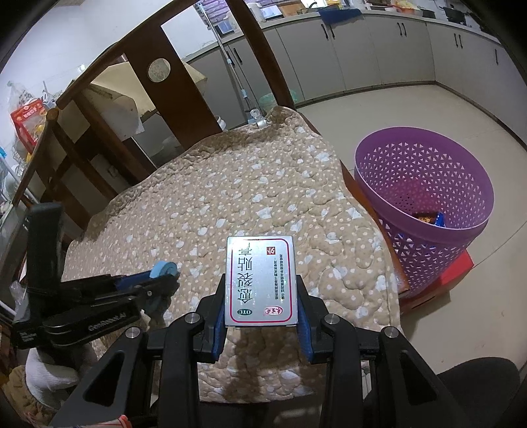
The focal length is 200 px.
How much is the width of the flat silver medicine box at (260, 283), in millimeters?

Somewhere near 34 mm.

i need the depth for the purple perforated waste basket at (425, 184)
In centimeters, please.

Roughly 27.8 cm.

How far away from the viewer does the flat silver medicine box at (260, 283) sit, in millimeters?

Somewhere near 94 mm.

